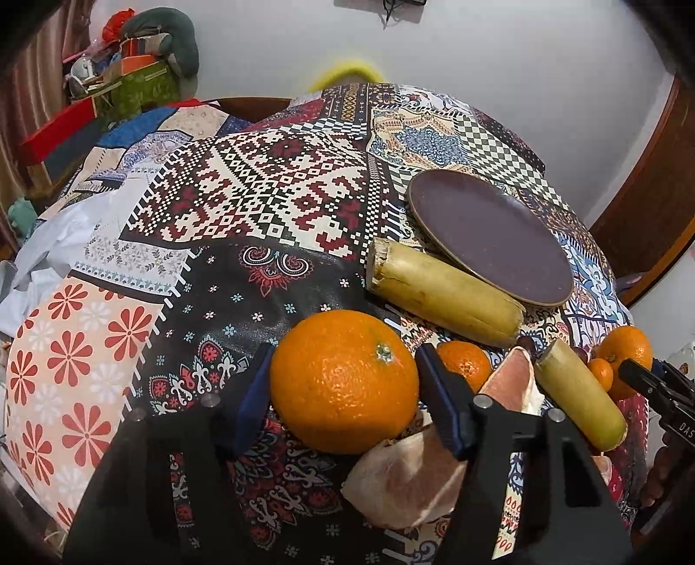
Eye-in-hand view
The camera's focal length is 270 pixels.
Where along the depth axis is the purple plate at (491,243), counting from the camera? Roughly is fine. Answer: 23 centimeters
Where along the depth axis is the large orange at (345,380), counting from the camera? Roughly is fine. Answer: 8 centimeters
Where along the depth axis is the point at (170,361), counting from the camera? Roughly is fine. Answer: 11 centimeters
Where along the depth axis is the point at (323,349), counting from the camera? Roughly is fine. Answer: 9 centimeters
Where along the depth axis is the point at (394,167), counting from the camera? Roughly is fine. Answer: 30 centimeters
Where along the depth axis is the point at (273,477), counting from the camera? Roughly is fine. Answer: 8 centimeters
